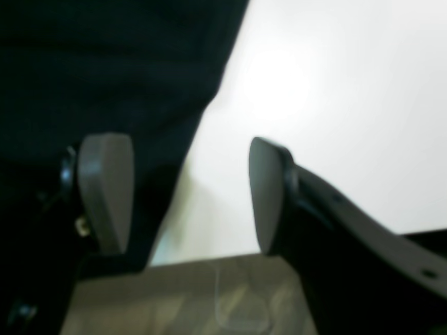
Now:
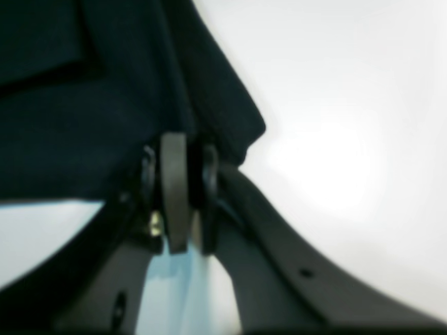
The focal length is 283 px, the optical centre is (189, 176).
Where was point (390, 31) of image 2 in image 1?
out of view
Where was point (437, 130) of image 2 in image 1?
out of view
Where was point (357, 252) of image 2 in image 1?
out of view
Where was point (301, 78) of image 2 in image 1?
out of view
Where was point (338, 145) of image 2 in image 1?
out of view
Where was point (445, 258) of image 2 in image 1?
out of view
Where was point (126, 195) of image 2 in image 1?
on the gripper
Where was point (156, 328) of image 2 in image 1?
out of view
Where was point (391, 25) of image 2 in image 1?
out of view
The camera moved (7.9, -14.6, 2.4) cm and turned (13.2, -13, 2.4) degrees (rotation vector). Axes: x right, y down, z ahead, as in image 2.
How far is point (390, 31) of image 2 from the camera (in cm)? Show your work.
Match in image 1: out of view, so can't triangulate
Depth by eye ≈ 11.8 cm
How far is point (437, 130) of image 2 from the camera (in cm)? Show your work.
Match in image 1: out of view, so can't triangulate
Depth by eye ≈ 11.6 cm
